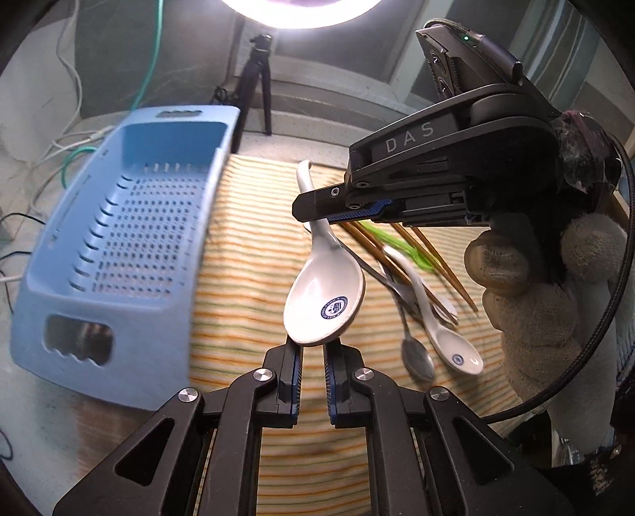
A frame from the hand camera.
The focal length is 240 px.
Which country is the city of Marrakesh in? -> Morocco
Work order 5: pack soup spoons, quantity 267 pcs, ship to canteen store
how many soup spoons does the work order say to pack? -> The work order says to pack 267 pcs.
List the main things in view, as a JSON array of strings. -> ["plastic basket", "white spoons", "metal spoon", "chopsticks", "striped cloth", "tripod", "ring light", "grippers", "gloved hand", "cables"]
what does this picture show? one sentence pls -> Two black grippers are holding a white spoon over a striped cloth with other utensils on it, next to a blue plastic basket.
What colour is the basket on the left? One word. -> Blue
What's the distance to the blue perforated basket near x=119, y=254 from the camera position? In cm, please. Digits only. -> 21.2
